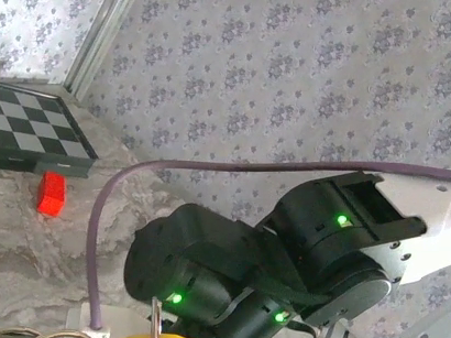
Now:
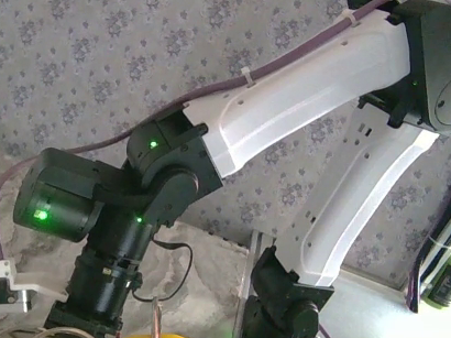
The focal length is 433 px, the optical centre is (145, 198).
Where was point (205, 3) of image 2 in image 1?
[376, 80]
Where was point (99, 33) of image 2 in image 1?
[259, 69]
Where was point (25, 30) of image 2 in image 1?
[190, 40]
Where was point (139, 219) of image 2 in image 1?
moved
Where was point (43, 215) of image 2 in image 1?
moved
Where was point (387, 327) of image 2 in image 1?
out of view
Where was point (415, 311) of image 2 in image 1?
out of view
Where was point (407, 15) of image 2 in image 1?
moved
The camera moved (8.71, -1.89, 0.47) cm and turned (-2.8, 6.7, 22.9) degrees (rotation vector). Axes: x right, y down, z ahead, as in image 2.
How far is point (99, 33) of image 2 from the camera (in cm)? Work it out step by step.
Same point in image 1: (259, 69)
Lens distortion: small
Corrected for the turn = (259, 69) rotated by (2.8, -6.7, -22.9) degrees = (146, 24)
Disparity in x = 146 - 99 = 47 px
Pixels from centre = 146 - 145 = 1 px
Depth = (focal length * move right - pixels from centre * move ahead) / disparity = (433 * 8.71 - 1 * 0.47) / 47 = (3771.43 - 0.47) / 47 = 3770.96 / 47 = 80.2 cm
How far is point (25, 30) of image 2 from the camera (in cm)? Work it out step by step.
Same point in image 1: (190, 40)
Lens distortion: small
Corrected for the turn = (190, 40) rotated by (2.8, -6.7, -22.9) degrees = (70, 20)
Disparity in x = 70 - 25 = 45 px
Pixels from centre = 70 - 145 = -75 px
Depth = (focal length * move right - pixels from centre * move ahead) / disparity = (433 * 8.71 - (-75) * 0.47) / 45 = (3771.43 - (-35.25)) / 45 = 3806.68 / 45 = 84.6 cm
